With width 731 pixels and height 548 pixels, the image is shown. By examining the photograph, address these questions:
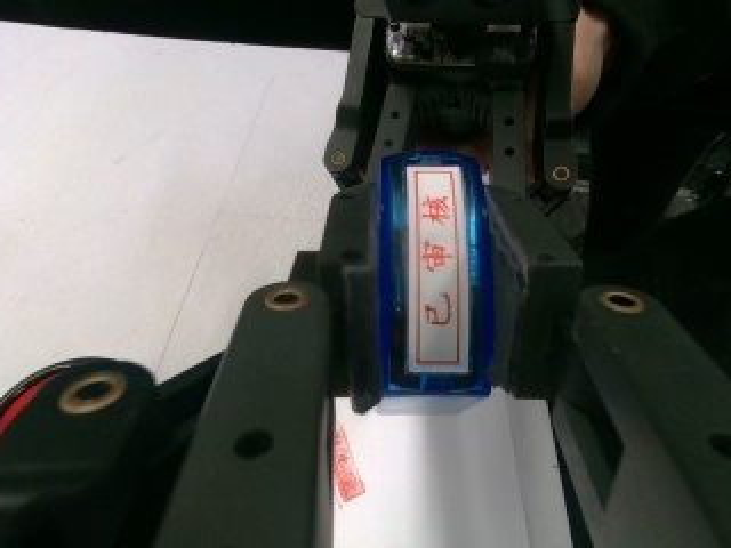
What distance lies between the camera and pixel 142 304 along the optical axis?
28.3 cm

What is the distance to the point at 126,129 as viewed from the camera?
393 millimetres

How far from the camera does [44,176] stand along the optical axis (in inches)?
13.86

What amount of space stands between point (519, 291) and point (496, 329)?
14mm

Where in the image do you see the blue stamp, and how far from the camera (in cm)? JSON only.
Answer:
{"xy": [435, 279], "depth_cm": 10.2}

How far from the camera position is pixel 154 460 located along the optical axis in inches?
2.59

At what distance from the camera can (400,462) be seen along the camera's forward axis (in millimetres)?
228

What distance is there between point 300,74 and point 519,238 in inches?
16.31

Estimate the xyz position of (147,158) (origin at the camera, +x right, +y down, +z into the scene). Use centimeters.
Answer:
(-15.8, -8.4, 36.9)

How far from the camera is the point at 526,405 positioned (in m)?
0.248

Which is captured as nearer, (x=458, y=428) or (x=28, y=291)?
(x=458, y=428)

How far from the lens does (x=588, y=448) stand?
76 millimetres

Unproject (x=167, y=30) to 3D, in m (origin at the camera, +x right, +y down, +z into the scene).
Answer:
(-0.221, -0.274, 0.567)

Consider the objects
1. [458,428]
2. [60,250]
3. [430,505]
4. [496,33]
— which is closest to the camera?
[496,33]

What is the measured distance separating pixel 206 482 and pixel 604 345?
0.055 metres

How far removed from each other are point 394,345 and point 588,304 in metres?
0.039

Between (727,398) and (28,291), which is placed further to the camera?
(28,291)

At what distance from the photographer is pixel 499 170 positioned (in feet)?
0.508
